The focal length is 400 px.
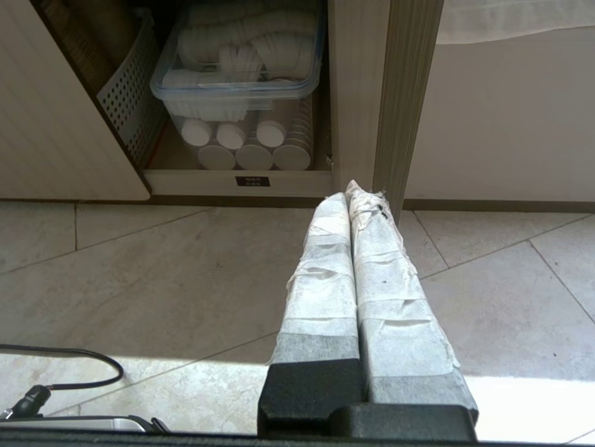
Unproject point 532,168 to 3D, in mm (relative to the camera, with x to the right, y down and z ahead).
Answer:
(452, -106, 744)

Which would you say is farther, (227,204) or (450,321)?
(227,204)

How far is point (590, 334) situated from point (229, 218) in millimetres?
750

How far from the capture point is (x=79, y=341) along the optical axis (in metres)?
0.777

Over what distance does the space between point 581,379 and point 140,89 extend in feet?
3.341

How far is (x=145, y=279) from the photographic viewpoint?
0.840 m

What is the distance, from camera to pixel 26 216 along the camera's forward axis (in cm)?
96.6

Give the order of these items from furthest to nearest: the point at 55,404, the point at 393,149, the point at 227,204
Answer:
the point at 227,204 → the point at 55,404 → the point at 393,149

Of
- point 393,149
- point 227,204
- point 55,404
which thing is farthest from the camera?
point 227,204

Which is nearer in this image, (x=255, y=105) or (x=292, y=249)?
(x=255, y=105)

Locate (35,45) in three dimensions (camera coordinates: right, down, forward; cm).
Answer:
(-37.8, -25.7, 58.9)

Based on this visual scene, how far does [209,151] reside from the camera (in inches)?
32.75

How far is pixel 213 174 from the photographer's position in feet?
2.770

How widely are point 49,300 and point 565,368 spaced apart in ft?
3.255

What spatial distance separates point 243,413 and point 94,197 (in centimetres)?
57.4

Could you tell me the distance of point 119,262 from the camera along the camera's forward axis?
0.870m

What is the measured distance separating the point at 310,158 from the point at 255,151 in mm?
114

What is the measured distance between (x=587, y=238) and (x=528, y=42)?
47.7 centimetres

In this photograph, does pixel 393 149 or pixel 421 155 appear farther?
pixel 421 155

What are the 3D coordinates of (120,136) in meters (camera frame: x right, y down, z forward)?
(-0.359, -0.176, 0.826)

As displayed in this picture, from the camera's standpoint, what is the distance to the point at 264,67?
0.770m

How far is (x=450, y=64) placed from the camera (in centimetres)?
58.9

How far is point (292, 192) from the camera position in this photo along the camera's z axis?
2.793ft
